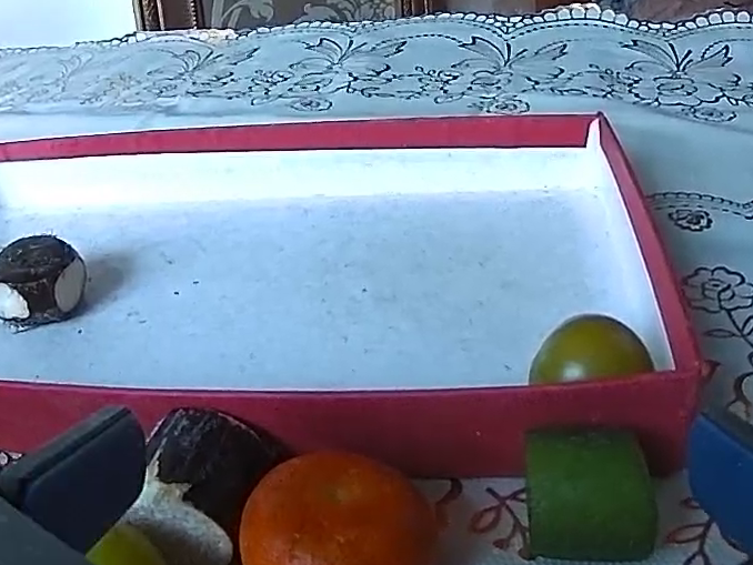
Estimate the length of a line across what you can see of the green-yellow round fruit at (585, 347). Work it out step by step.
Real size ≈ 2.9 cm
Endpoints: (538, 351), (645, 344)
Apparent size = √((645 - 538)² + (351 - 344)²) = 107 px
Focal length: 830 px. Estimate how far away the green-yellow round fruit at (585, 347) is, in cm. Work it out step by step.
Depth = focal length · real size / apparent size = 830 · 2.9 / 107 = 22.5 cm
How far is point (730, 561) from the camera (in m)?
0.179
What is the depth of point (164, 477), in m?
0.178
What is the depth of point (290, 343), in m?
0.276
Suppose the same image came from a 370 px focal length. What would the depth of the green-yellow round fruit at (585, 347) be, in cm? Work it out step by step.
Depth = focal length · real size / apparent size = 370 · 2.9 / 107 = 10.0 cm
